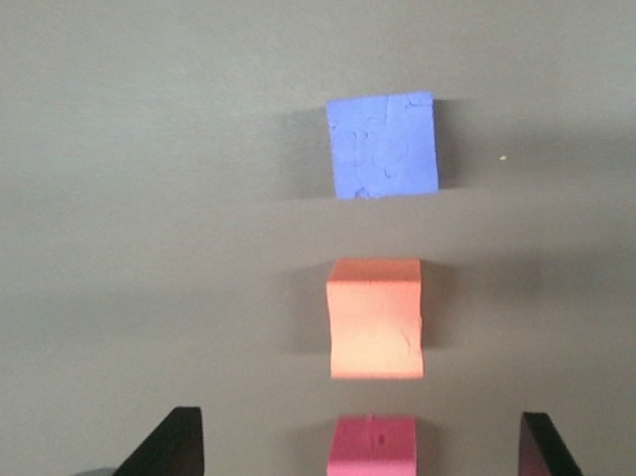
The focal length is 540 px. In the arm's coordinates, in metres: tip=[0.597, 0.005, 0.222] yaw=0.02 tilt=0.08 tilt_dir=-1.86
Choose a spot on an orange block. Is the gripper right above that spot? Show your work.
Orange block: at (371, 292)
Going straight down, the gripper lands at: (386, 292)
Gap right in the picture ≈ -0.009 m
Gap up in the picture ≈ 0.001 m
Picture right, in the arm's axes = (cos(yaw), sin(yaw)) = (cos(0.02), sin(0.02)) = (1.000, 0.020)
Picture up, in the arm's axes = (-sin(yaw), cos(yaw)) = (-0.020, 1.000)
Move = gap right · picture right + gap up · picture up = -0.009 · (1.000, 0.020) + 0.001 · (-0.020, 1.000) = (-0.009, 0.001) m
Goal = tip + move = (0.597, 0.005) + (-0.009, 0.001) = (0.588, 0.006) m
Length of the move = √((-0.009)² + 0.001²) = 0.009 m
Lined up (within 0.02 m)? 0.009 < 0.02, so yes
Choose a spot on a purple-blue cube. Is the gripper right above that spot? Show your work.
Purple-blue cube: at (381, 135)
Going straight down, the gripper lands at: (386, 292)
Gap right in the picture ≈ 0.000 m
Gap up in the picture ≈ 0.097 m
Picture right, in the arm's axes = (cos(yaw), sin(yaw)) = (cos(0.02), sin(0.02)) = (1.000, 0.020)
Picture up, in the arm's axes = (-sin(yaw), cos(yaw)) = (-0.020, 1.000)
Move = gap right · picture right + gap up · picture up = 0.000 · (1.000, 0.020) + 0.097 · (-0.020, 1.000) = (-0.002, 0.097) m
Goal = tip + move = (0.597, 0.005) + (-0.002, 0.097) = (0.595, 0.102) m
Length of the move = √((-0.002)² + 0.097²) = 0.097 m
Lined up (within 0.02 m)? 0.097 ≥ 0.02, so no
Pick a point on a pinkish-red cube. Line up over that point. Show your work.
Pinkish-red cube: at (371, 468)
Going straight down, the gripper lands at: (386, 292)
Gap right in the picture ≈ -0.012 m
Gap up in the picture ≈ -0.121 m
Picture right, in the arm's axes = (cos(yaw), sin(yaw)) = (cos(0.02), sin(0.02)) = (1.000, 0.020)
Picture up, in the arm's axes = (-sin(yaw), cos(yaw)) = (-0.020, 1.000)
Move = gap right · picture right + gap up · picture up = -0.012 · (1.000, 0.020) + (-0.121) · (-0.020, 1.000) = (-0.010, -0.121) m
Goal = tip + move = (0.597, 0.005) + (-0.010, -0.121) = (0.587, -0.116) m
Length of the move = √((-0.010)² + (-0.121)²) = 0.121 m
Lined up before the move (within 0.02 m)? 0.121 ≥ 0.02, so no
